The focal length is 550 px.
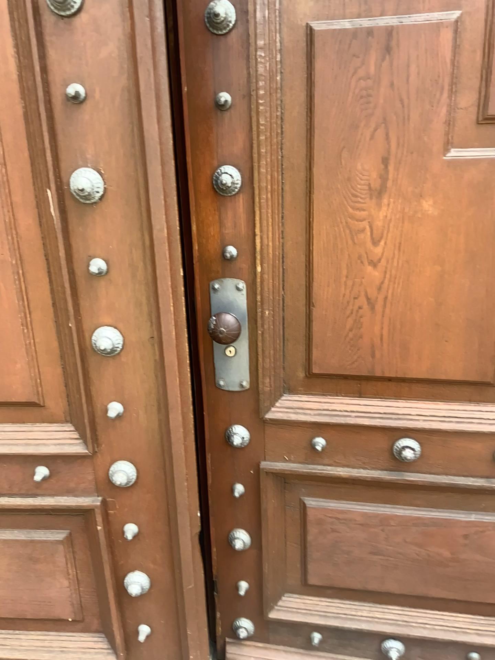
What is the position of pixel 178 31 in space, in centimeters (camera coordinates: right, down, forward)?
(-13, -57, 107)

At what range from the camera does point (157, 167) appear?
98cm

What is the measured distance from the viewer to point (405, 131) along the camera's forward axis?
106 cm

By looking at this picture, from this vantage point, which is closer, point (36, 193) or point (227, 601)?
point (36, 193)

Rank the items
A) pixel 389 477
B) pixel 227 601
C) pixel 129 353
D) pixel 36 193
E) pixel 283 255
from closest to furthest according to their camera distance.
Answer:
1. pixel 36 193
2. pixel 129 353
3. pixel 283 255
4. pixel 389 477
5. pixel 227 601

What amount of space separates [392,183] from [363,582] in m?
1.00

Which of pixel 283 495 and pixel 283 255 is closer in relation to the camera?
pixel 283 255

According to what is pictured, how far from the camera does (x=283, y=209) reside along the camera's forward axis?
3.82ft

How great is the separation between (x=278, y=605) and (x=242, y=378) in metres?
0.67

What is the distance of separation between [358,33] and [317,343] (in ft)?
2.05

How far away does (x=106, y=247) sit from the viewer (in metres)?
1.05

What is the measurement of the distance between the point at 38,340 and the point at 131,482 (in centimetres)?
37

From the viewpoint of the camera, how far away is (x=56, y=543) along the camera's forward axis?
4.26 feet

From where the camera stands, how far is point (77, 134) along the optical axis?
3.24 feet

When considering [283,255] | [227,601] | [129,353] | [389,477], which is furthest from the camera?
[227,601]

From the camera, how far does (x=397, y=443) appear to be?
4.14ft

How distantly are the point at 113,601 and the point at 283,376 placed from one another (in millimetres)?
675

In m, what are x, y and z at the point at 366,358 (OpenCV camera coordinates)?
(0.27, 0.08, 1.22)

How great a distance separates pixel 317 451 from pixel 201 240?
568mm

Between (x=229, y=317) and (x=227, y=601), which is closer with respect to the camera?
(x=229, y=317)

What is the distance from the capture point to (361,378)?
4.14 feet

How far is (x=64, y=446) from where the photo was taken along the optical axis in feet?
3.92

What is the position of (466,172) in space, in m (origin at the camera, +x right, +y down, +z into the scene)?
(0.43, -0.29, 1.06)
